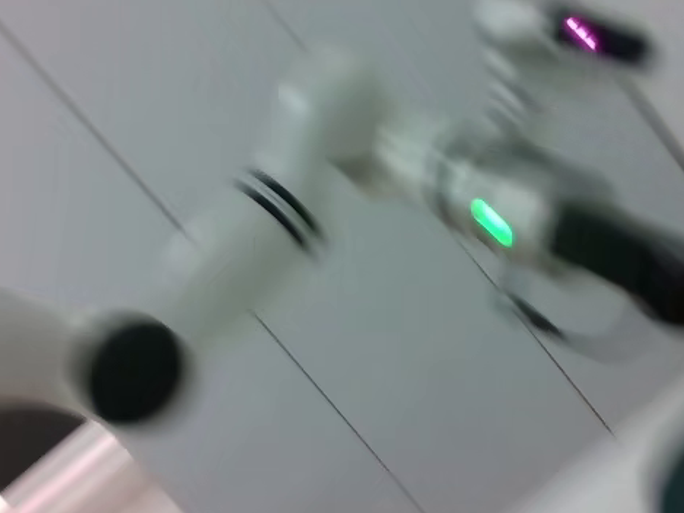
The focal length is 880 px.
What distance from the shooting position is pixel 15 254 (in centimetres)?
140.2

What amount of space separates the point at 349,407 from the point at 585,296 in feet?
1.399

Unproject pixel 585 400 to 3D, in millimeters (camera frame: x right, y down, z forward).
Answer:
(399, 235, 1431)

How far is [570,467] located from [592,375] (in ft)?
0.513

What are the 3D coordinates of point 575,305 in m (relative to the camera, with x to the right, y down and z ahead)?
(0.375, 0.079, 1.405)

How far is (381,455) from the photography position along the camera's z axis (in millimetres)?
1462

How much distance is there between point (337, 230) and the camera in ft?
4.654

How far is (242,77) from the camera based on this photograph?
1.343 metres

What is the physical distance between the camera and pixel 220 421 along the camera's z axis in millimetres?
1474

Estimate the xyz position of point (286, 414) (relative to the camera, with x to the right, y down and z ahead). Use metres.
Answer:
(-0.092, 0.263, 1.468)

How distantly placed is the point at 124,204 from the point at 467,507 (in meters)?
0.756

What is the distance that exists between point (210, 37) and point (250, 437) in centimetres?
64.6

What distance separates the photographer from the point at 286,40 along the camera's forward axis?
133.1 cm

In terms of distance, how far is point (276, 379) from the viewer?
1460 millimetres

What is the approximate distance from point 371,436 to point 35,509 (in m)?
1.737

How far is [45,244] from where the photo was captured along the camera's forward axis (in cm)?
139.9

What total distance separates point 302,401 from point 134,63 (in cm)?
59.5

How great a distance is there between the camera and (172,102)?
1.353m
